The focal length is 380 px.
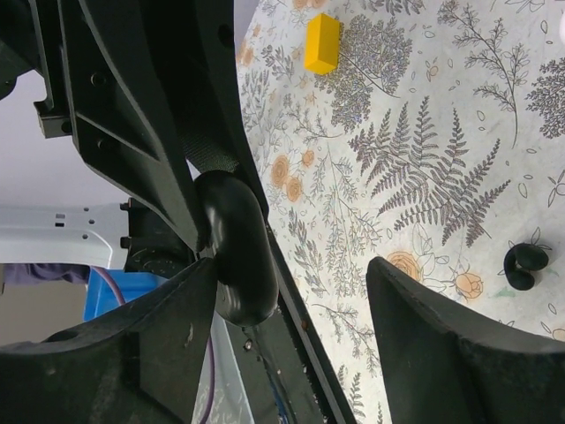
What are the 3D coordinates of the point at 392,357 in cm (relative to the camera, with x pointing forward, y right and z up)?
(10.8, 3.2, -4.2)

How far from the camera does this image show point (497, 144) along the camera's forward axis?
239mm

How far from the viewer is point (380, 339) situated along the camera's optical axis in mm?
123

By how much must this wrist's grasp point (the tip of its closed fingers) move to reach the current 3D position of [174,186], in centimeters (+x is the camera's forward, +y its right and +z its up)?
(-0.6, -4.4, 2.9)

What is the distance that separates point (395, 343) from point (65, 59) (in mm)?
157

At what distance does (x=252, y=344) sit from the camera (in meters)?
0.461

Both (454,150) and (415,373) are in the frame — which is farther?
(454,150)

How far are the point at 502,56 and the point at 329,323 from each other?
254mm

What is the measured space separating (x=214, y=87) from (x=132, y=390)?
0.119 meters

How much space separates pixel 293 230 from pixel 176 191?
285 mm

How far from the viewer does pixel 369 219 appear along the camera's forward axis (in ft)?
1.072

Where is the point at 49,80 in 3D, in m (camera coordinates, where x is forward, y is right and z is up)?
(0.163, -0.098, 0.055)

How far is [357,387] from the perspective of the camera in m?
0.317

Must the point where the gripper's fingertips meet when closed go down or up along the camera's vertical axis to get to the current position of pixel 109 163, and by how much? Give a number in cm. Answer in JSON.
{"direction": "up", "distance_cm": 4.1}

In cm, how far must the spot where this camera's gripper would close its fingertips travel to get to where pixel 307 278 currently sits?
24.9

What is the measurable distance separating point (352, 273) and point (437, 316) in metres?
0.258

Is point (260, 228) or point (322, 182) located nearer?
point (260, 228)

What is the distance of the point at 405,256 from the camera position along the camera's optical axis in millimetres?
291

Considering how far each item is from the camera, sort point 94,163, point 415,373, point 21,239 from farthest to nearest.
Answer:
point 21,239
point 94,163
point 415,373

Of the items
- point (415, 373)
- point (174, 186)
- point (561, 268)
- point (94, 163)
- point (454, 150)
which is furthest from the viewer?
point (454, 150)

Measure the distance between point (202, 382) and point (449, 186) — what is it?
47.3 centimetres

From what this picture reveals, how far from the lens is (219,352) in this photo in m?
0.536

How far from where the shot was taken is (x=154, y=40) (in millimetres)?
164

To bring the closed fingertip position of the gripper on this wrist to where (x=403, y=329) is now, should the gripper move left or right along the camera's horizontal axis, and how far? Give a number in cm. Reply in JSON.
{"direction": "right", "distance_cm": 2.7}

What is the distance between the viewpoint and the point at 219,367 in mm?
536

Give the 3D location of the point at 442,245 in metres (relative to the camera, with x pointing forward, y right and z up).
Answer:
(0.264, 0.113, -0.023)

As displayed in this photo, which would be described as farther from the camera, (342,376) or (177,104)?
(342,376)
